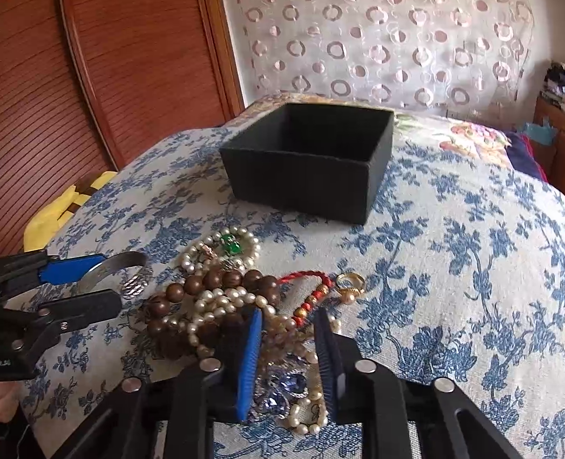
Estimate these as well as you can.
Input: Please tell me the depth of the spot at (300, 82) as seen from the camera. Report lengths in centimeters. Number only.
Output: 193.4
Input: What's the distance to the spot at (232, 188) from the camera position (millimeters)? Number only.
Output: 241
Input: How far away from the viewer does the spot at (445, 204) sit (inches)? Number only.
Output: 8.1
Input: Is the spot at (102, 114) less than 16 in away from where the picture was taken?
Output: no
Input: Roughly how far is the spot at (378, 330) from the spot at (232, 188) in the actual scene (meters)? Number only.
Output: 0.176
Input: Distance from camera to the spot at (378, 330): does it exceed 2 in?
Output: yes
